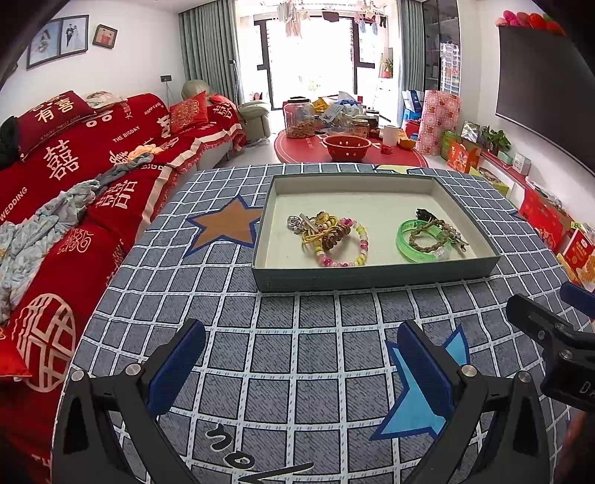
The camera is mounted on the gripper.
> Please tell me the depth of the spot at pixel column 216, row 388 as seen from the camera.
Close to 15.8 cm.
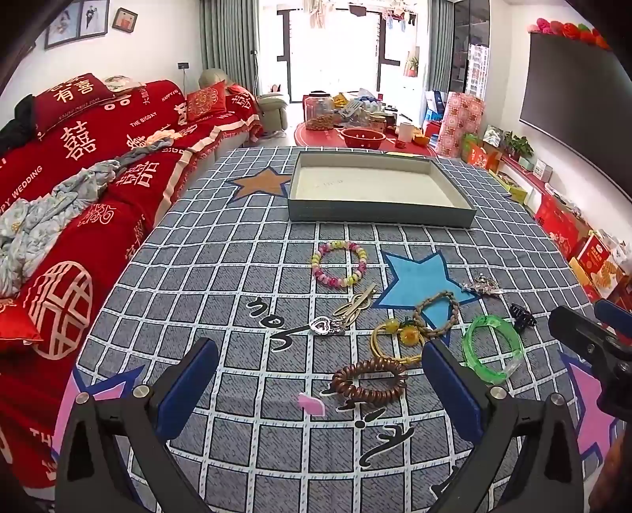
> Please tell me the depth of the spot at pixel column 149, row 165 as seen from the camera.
Close to 85.5 cm.
